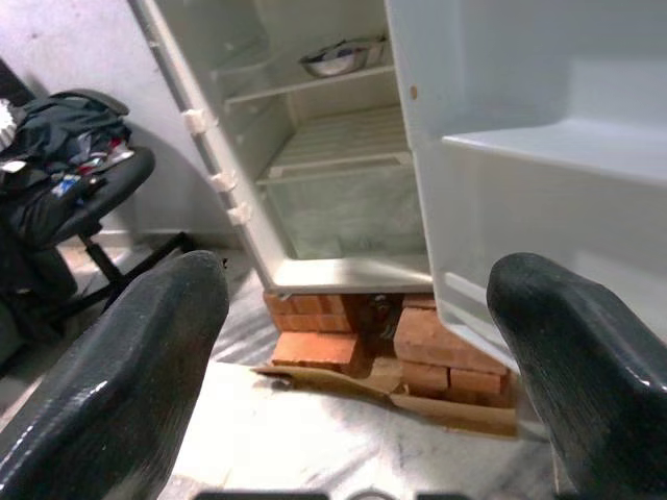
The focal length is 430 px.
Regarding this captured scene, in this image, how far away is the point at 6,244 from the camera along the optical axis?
965 millimetres

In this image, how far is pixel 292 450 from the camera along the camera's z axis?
2.966 ft

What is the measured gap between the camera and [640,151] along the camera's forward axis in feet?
1.171

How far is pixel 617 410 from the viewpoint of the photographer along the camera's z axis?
0.205 feet

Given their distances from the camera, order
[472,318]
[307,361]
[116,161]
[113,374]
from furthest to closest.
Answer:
[116,161] → [307,361] → [472,318] → [113,374]

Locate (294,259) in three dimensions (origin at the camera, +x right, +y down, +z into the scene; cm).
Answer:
(-9.7, 2.2, 100.8)

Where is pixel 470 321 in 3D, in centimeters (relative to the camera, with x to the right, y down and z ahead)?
(20.3, 10.6, 63.3)

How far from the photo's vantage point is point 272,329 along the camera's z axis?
3.951ft

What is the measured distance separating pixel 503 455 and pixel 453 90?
0.688 m

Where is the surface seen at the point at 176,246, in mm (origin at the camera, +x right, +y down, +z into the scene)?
(-594, -17, 1587)

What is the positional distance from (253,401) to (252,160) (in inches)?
22.62

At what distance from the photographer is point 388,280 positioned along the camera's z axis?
0.882 metres

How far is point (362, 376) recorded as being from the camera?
0.997m

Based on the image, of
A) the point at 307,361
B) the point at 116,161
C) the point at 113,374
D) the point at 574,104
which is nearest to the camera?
the point at 113,374

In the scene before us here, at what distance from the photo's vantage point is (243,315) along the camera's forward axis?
1285 millimetres

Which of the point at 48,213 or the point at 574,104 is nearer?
the point at 574,104

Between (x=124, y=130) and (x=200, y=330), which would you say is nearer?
(x=200, y=330)

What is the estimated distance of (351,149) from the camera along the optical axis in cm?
84.7

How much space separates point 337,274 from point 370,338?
0.228m

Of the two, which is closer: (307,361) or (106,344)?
(106,344)

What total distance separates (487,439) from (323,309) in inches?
17.22

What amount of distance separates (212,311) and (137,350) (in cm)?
2.9

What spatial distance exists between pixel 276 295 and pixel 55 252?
58.7 centimetres
